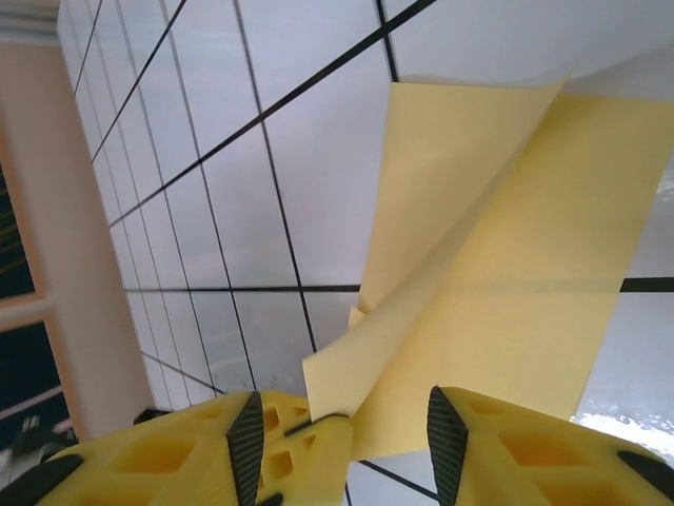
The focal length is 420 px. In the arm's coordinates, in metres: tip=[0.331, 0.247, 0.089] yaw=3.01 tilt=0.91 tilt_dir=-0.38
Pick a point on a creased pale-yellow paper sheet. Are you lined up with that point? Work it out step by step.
Creased pale-yellow paper sheet: at (511, 320)
Spot straight below the gripper: (522, 318)
Error right in the picture ≈ -0.003 m
Error up in the picture ≈ -0.002 m
Picture right, in the arm's axes = (cos(yaw), sin(yaw)) = (cos(3.01), sin(3.01)) = (-0.991, 0.131)
Picture up, in the arm's axes = (-sin(yaw), cos(yaw)) = (-0.131, -0.991)
Move = error right × picture right + error up × picture up = -0.003 × (-0.991, 0.131) + (-0.002) × (-0.131, -0.991) = (0.003, 0.002) m
New position = tip + move = (0.331, 0.247) + (0.003, 0.002) = (0.334, 0.249) m
Distance to move = √(0.003² + 0.002²) = 0.004 m
Lined up (within 0.02 m)? 0.004 < 0.02, so yes
